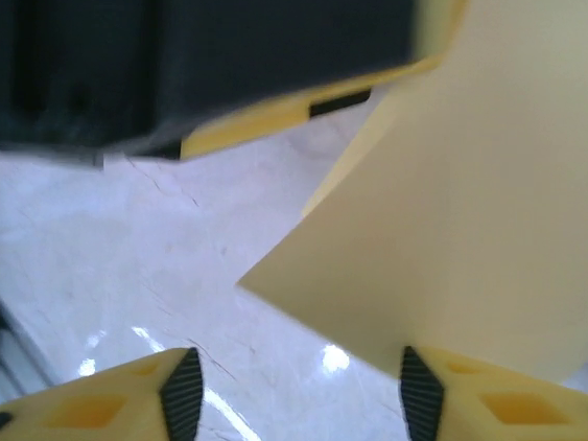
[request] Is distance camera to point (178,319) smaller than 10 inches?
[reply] Yep
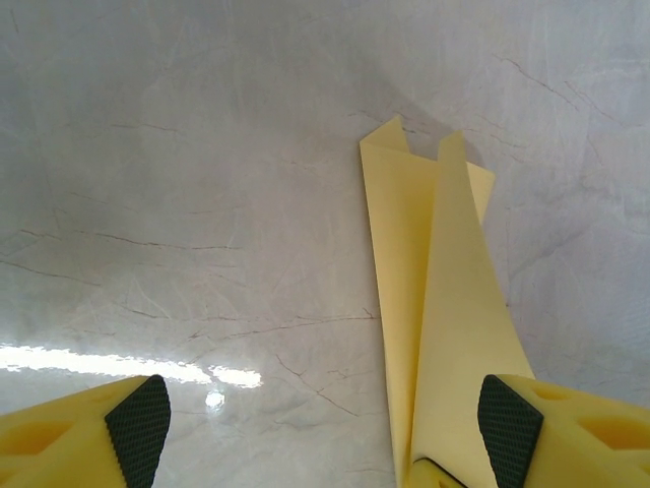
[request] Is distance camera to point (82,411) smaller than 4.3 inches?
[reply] Yep
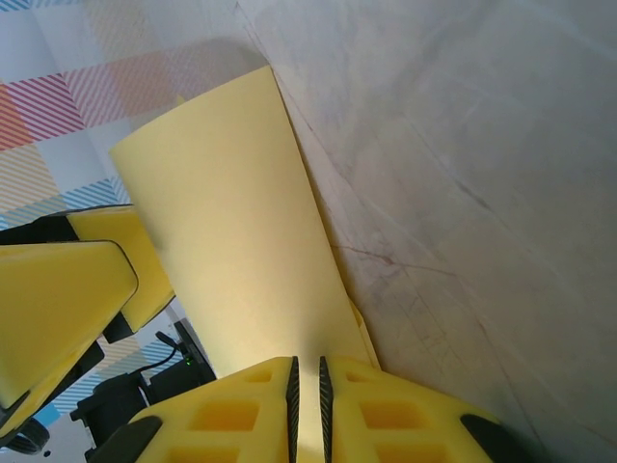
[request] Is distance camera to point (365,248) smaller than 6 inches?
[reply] Yep
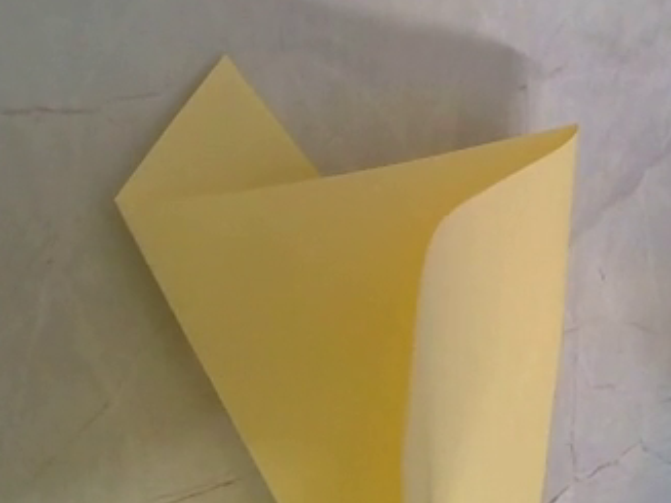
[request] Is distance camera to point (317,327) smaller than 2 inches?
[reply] Nope
